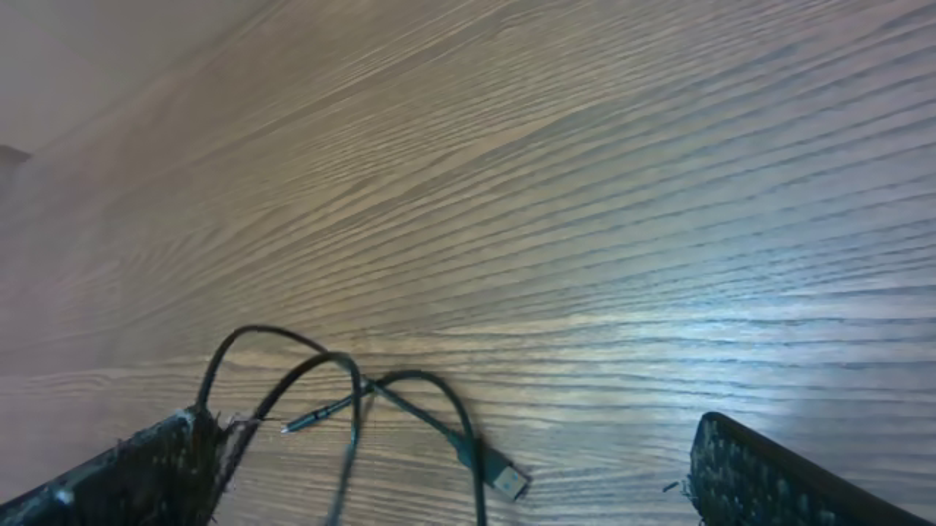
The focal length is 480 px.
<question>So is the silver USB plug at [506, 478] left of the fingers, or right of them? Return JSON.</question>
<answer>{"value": "right"}</answer>
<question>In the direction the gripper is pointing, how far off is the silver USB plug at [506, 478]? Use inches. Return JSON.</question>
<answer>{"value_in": 4}</answer>
